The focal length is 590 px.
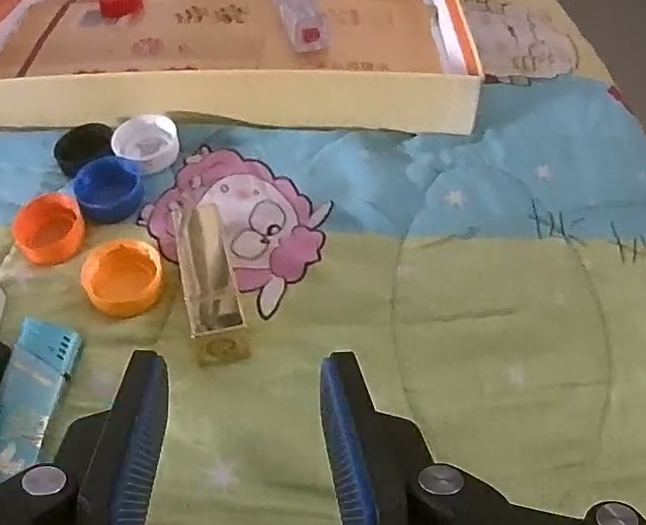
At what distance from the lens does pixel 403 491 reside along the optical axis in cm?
8.1

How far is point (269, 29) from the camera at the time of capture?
1.096 feet

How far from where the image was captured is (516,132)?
0.912 ft

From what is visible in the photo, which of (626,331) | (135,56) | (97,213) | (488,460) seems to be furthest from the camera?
(135,56)

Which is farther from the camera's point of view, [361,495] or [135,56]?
[135,56]

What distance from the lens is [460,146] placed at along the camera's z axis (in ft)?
0.88

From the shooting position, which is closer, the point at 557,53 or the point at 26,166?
the point at 26,166

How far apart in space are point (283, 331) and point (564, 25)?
30.2cm

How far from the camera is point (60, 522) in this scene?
0.07m

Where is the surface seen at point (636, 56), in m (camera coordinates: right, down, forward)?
(0.867, -0.528, 1.355)

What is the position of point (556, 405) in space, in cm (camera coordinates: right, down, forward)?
(8.0, 4.9, 18.4)

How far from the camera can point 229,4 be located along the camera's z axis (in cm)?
35.3

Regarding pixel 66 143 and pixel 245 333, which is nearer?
pixel 245 333

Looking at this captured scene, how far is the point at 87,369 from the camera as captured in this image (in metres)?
0.19

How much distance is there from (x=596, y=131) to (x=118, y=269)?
9.51 inches

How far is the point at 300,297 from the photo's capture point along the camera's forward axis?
21.4 centimetres

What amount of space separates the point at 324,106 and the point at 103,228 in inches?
4.49

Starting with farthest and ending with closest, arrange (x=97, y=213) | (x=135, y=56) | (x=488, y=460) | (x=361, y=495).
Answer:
(x=135, y=56)
(x=97, y=213)
(x=488, y=460)
(x=361, y=495)

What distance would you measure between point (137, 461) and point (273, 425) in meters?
0.10

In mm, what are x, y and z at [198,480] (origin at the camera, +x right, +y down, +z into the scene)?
(-36, 67, 168)

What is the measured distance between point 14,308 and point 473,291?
0.18 m

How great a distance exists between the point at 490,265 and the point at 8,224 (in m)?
0.21

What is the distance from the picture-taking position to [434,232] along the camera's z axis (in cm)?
23.4
